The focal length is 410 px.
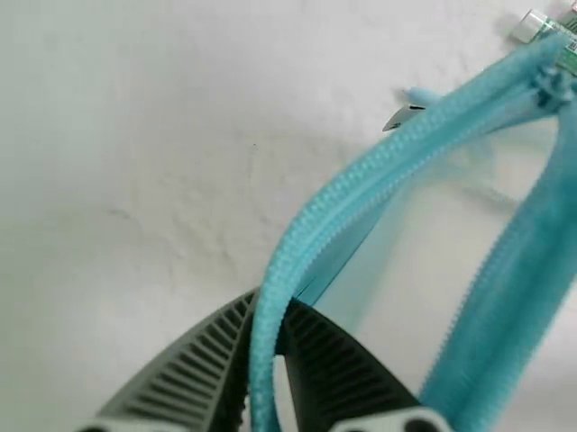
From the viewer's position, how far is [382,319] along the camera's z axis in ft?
0.937

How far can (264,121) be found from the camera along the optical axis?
0.298 m

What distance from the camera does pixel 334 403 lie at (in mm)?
84

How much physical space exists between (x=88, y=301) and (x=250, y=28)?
0.232 metres

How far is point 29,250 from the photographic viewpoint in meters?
0.298

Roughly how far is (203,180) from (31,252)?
13.6cm

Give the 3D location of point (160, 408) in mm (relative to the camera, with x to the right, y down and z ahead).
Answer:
(-26, 38, 81)

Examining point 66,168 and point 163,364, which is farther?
point 66,168

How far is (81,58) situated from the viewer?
0.308 metres

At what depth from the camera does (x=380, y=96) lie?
295 millimetres

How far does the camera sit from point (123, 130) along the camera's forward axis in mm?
302

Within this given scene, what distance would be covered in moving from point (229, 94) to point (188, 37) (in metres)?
0.054

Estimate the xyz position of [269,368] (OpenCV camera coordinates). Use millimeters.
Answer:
(-6, 40, 109)

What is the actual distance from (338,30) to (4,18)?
25.8cm

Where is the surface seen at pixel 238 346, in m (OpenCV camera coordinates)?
(-0.013, 0.033, 0.105)

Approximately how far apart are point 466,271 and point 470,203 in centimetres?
4.7

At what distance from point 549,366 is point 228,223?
24.3 centimetres

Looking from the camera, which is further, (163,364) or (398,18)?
(398,18)

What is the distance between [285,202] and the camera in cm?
29.3

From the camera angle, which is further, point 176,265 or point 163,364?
point 176,265

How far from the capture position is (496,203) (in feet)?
0.939
